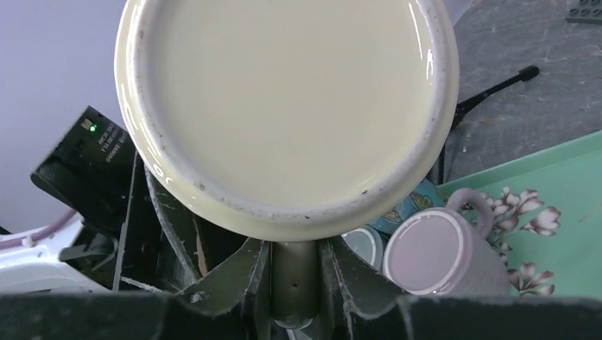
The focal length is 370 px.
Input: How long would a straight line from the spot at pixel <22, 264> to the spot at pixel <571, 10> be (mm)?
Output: 696mm.
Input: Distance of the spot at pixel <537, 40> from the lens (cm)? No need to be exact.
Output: 52cm.
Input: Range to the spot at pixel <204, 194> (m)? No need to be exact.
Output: 0.10m.
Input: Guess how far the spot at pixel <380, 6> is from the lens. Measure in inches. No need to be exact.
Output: 4in.
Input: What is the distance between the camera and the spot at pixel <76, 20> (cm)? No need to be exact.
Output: 59cm.
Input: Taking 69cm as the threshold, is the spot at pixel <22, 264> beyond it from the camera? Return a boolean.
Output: False
